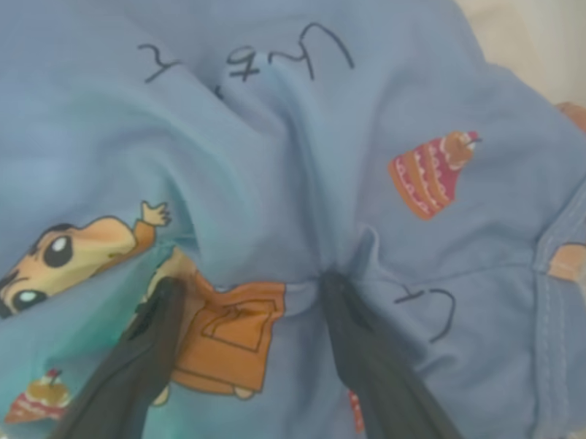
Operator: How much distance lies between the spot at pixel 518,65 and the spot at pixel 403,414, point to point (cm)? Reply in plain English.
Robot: Straight-line distance, the spot at pixel 518,65 to the spot at pixel 403,414: 11.0 cm.
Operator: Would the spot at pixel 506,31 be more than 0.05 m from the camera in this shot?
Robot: Yep.
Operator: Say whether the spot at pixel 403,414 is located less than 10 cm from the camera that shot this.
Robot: Yep.
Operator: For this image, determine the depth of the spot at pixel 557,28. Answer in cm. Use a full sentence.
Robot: Measured from the camera, the spot at pixel 557,28 is 11.0 cm away.
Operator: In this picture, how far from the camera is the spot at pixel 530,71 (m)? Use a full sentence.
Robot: Relative to the camera, the spot at pixel 530,71 sits at a depth of 0.116 m.
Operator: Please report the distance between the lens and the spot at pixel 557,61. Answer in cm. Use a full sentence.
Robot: The camera is separated from the spot at pixel 557,61 by 11.3 cm.
